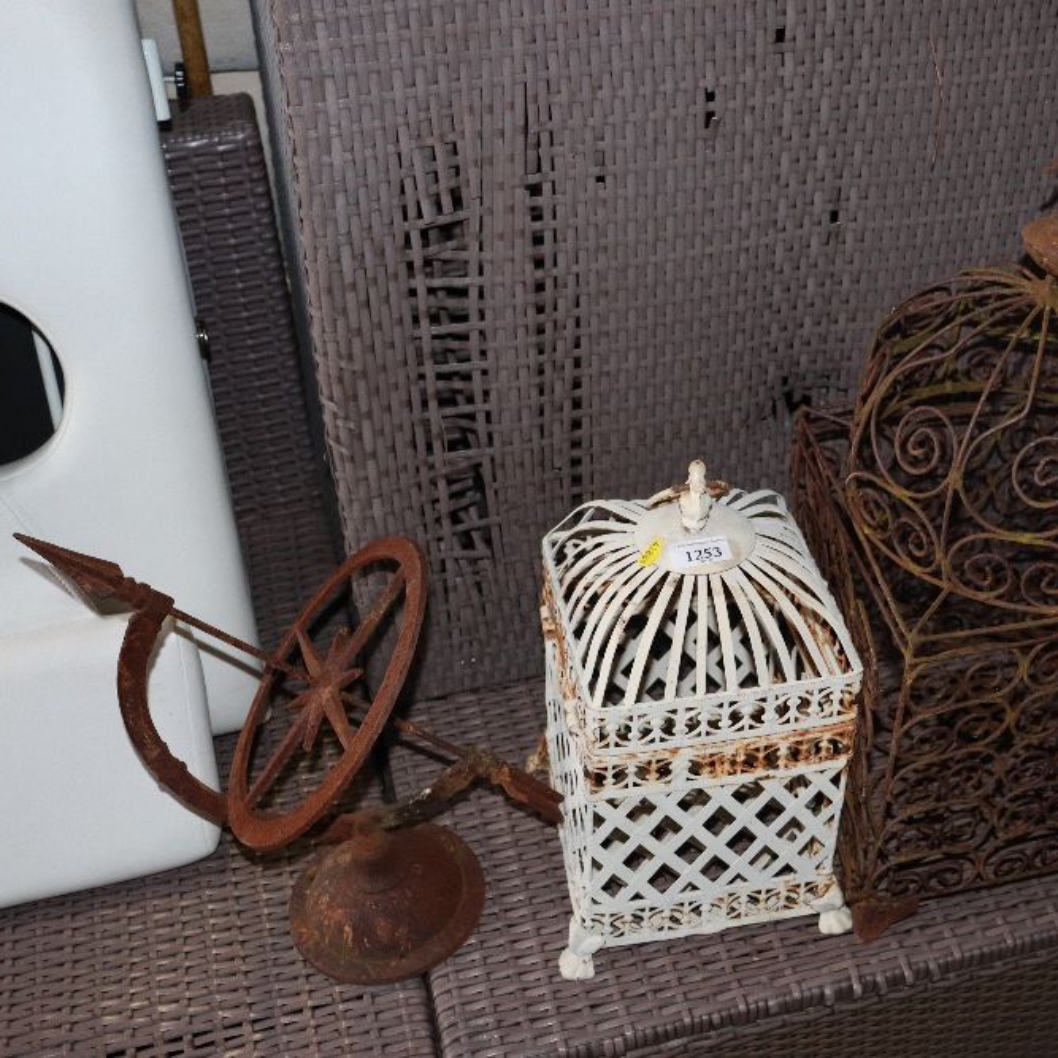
Straight-line distance, the rusty scrollwork birdcage located at <1022, 578> to the rusty circular dial located at <327, 695>: 0.44 m.
The distance between the lens and point <100, 391> is 1.54 m.
Taking depth into account, point <100, 391> and the white metal birdcage located at <695, 719> are 0.45 m apart.
The distance from the camera to the rusty circular dial located at <327, 695> is 1.44 m.
